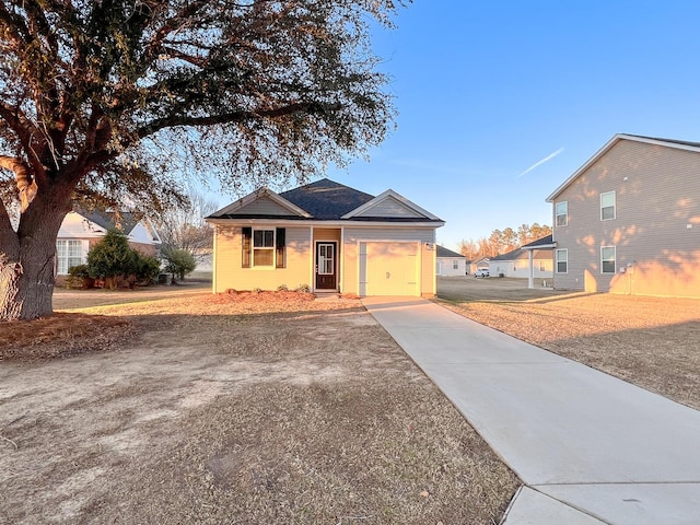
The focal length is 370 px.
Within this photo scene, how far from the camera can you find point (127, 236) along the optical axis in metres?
22.3

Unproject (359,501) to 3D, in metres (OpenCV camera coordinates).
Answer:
(0.06, 1.49, 2.31)

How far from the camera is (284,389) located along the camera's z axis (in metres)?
4.34

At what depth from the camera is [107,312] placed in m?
10.7

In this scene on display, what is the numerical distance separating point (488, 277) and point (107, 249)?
45908mm

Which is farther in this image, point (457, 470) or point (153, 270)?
point (153, 270)

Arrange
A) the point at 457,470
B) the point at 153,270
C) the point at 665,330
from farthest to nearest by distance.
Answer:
the point at 153,270, the point at 665,330, the point at 457,470

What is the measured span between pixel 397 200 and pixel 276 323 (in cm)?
770

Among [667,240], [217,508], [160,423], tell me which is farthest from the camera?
[667,240]

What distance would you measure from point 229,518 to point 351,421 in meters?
1.51

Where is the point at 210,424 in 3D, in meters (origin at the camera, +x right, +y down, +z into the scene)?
(-1.27, 1.48, 3.38)

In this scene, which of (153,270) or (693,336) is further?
(153,270)

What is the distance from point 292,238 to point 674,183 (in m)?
16.9

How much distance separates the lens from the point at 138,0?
17.5 feet

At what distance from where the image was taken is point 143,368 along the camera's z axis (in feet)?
17.2

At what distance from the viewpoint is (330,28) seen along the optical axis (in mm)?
7535

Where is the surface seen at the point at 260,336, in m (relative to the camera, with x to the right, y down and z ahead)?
(-1.79, 1.48, 7.41)

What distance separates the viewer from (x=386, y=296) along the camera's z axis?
47.0ft

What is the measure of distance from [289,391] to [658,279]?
19659 millimetres

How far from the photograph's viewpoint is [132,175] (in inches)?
367

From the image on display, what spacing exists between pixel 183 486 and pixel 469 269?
2734 inches

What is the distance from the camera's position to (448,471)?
2.65 metres

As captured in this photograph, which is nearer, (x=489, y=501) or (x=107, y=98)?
(x=489, y=501)
